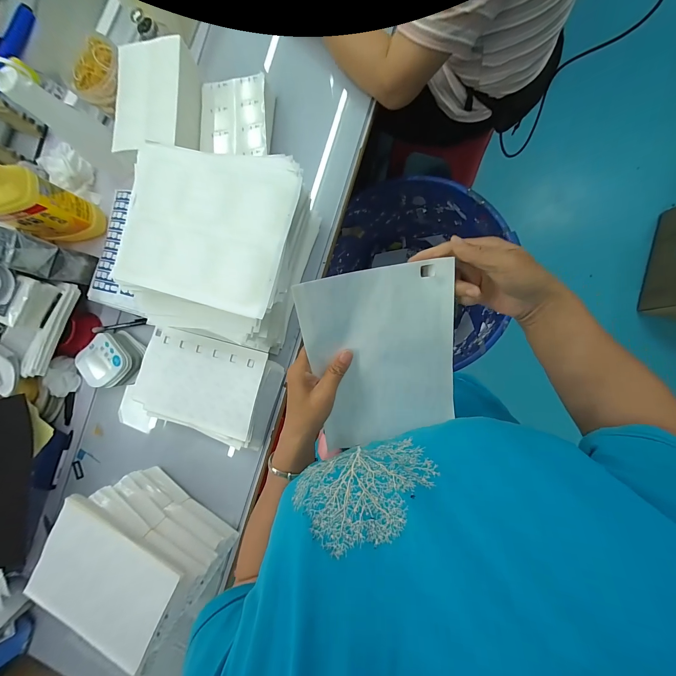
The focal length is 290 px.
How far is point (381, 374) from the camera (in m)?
0.33
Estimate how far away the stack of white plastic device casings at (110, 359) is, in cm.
60.4
